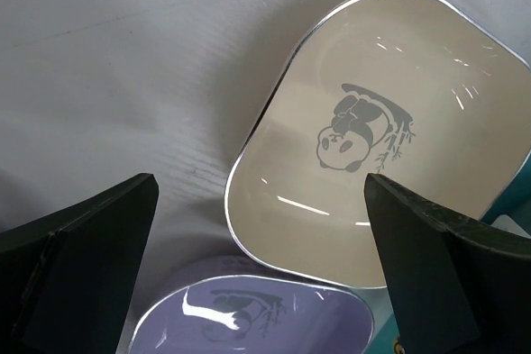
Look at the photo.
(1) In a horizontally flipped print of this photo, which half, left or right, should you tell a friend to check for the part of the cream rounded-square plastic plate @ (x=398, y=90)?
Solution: left
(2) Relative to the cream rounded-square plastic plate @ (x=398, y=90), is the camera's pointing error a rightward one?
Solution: no
